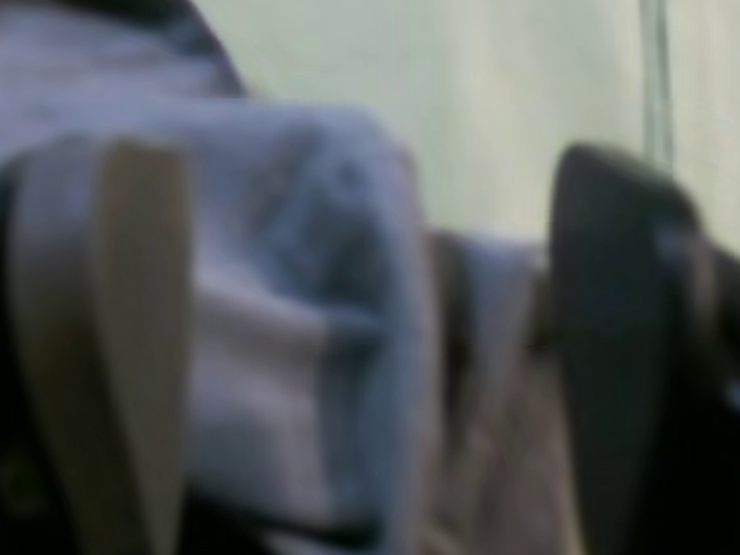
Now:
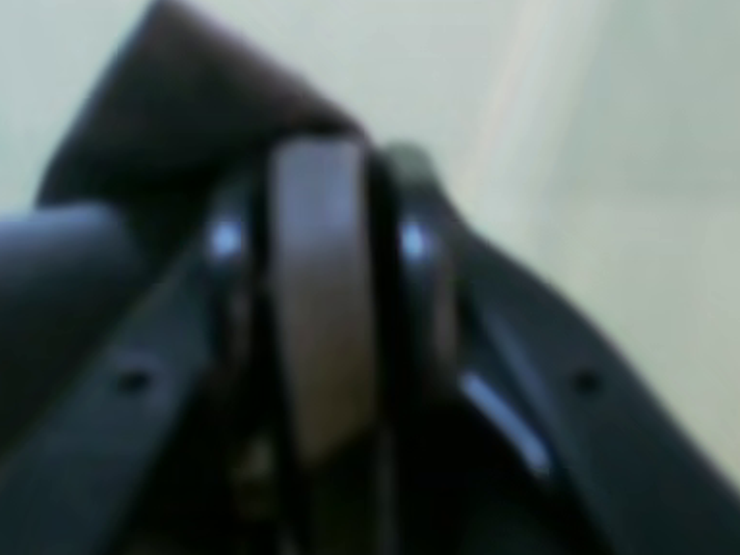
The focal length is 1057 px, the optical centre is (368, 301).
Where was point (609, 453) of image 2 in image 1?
on the gripper
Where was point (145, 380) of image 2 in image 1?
on the gripper
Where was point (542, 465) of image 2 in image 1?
on the gripper
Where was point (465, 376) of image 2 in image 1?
on the gripper
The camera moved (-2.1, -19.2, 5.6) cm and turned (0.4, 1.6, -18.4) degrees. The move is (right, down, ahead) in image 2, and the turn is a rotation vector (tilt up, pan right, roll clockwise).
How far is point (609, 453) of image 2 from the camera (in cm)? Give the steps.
Same point in image 1: it moves with the camera, so can't triangulate
Estimated depth ≈ 7.5 cm
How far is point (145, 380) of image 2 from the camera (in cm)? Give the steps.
Same point in image 1: it moves with the camera, so can't triangulate
Estimated depth ≈ 8.6 cm
